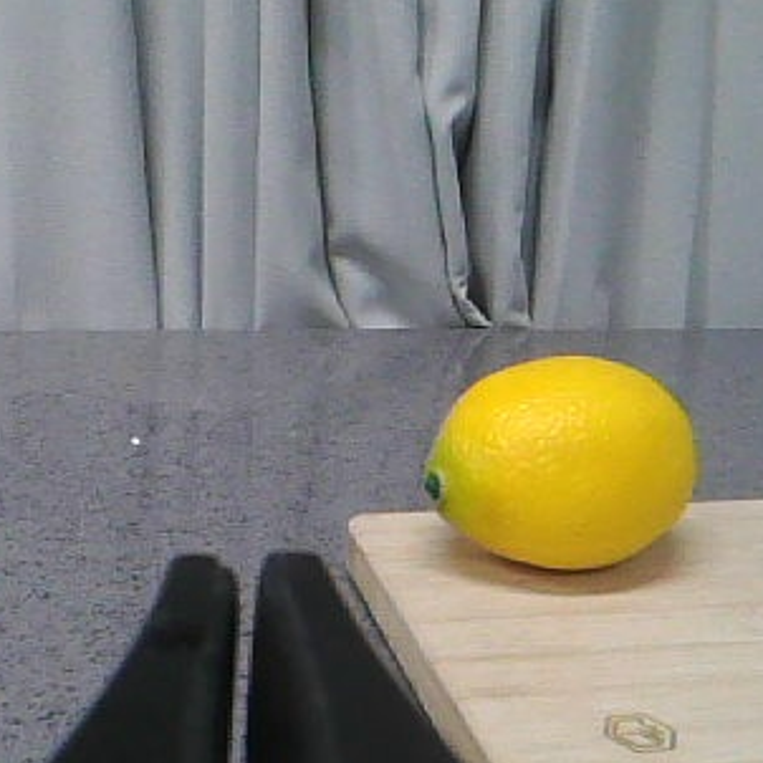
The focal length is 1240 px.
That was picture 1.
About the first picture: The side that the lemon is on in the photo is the right.
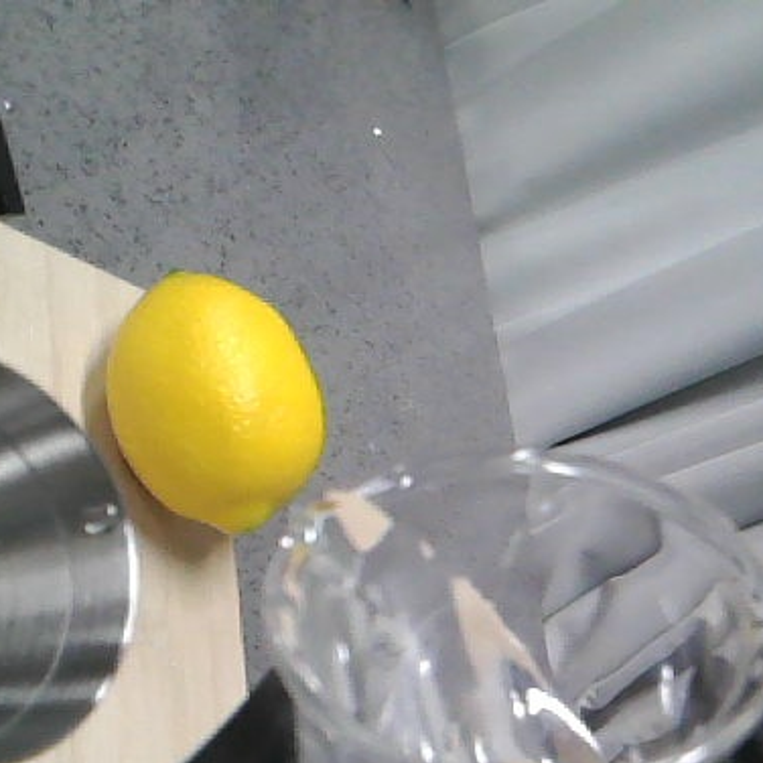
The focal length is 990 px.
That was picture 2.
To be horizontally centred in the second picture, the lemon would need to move right.
